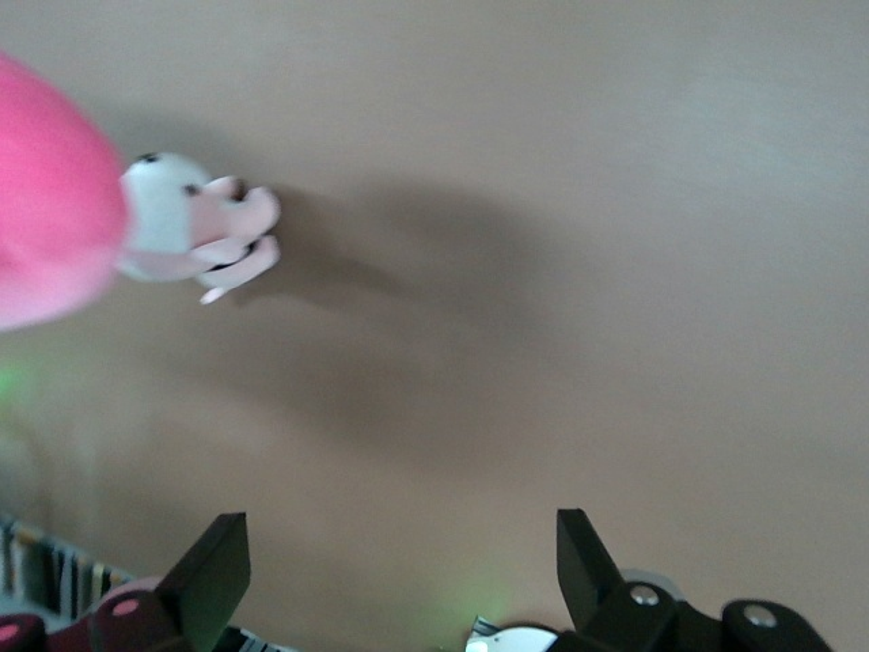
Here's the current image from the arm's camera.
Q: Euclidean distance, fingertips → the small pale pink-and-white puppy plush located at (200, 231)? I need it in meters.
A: around 0.410 meters
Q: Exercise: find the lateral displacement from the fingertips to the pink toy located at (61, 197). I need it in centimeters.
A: 17.4 centimeters left
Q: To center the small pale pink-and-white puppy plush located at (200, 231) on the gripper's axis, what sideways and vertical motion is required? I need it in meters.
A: 0.206 meters left, 0.111 meters up
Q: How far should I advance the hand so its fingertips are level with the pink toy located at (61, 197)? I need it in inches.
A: around 4.3 inches
